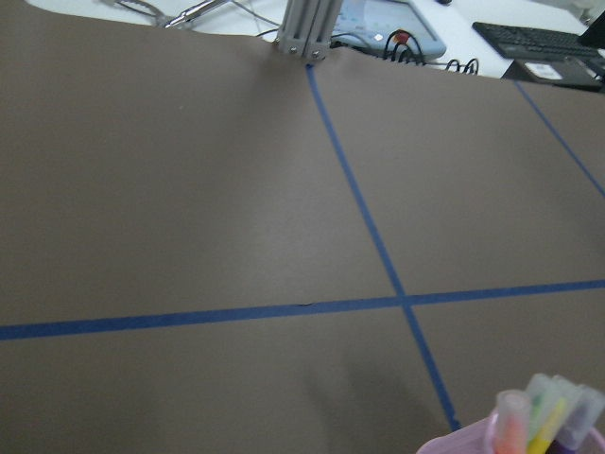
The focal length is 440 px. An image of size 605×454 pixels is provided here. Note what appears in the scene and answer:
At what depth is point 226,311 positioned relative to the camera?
343 mm

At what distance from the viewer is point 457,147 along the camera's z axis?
575mm

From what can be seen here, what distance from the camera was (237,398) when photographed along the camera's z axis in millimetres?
306

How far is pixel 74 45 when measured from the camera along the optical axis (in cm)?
47.3

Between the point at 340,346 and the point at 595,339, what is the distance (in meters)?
0.281

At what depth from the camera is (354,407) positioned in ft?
1.073

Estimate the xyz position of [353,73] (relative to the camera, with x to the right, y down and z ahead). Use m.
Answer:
(0.070, -0.216, 0.609)

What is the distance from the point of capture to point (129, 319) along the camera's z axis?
317 millimetres

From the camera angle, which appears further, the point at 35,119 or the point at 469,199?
the point at 469,199

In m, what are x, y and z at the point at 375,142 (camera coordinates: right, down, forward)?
(0.088, -0.104, 0.529)

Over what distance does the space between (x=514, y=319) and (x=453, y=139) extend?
260mm

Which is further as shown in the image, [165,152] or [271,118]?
[271,118]

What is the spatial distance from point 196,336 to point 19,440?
120 millimetres

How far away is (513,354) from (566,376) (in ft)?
0.179

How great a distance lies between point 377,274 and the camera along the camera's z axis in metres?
0.409

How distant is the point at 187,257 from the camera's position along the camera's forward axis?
1.184 feet

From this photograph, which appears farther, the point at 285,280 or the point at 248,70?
the point at 248,70
